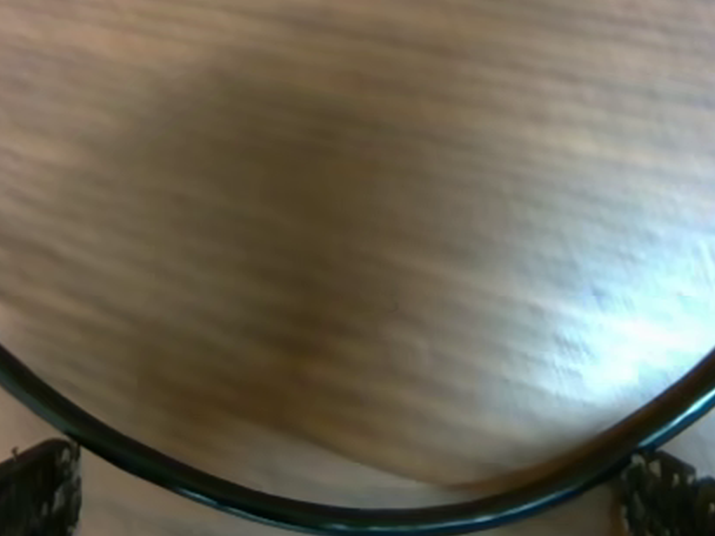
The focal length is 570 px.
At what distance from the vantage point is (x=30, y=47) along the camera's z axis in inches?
5.11

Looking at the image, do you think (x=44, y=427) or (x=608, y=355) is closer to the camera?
(x=608, y=355)

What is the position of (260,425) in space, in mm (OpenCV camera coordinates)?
(-20, 32, 115)

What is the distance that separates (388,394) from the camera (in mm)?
111

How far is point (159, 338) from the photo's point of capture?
0.395 ft

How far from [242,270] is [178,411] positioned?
0.108 feet

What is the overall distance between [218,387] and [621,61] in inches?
3.99

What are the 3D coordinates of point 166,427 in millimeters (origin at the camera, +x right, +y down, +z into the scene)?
(-41, 34, 119)

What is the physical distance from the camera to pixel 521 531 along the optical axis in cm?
10.4

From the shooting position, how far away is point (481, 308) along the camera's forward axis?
108 mm

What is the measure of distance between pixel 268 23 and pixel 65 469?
9.3 cm

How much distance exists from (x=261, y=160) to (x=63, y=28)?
0.190 ft

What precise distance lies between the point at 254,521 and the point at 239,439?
1.6 cm

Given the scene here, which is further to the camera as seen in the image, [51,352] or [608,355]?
[51,352]

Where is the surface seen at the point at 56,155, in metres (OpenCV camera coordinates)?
(-0.068, -0.025, 0.127)

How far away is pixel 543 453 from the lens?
0.105 metres

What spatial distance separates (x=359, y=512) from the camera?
0.110 meters

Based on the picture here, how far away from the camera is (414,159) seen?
0.112 meters

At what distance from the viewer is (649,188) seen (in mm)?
103

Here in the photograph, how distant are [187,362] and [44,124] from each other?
6.4 centimetres
